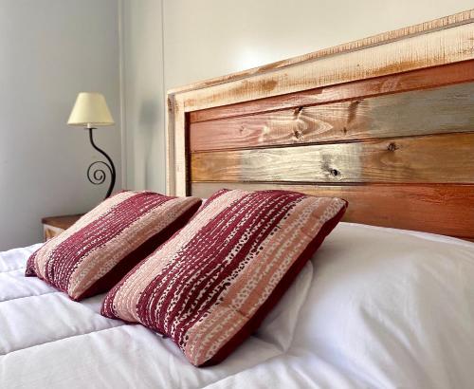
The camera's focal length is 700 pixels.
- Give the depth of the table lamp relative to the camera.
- 2.42 meters
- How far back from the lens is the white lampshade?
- 2.44 meters
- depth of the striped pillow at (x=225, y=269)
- 1.45 meters
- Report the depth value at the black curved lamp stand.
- 2.77 meters
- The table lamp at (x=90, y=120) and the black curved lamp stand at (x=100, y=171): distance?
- 0.39 meters
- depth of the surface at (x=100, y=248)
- 1.67 meters
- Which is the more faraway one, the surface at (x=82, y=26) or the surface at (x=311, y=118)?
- the surface at (x=82, y=26)
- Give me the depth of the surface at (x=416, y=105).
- 1.65 meters
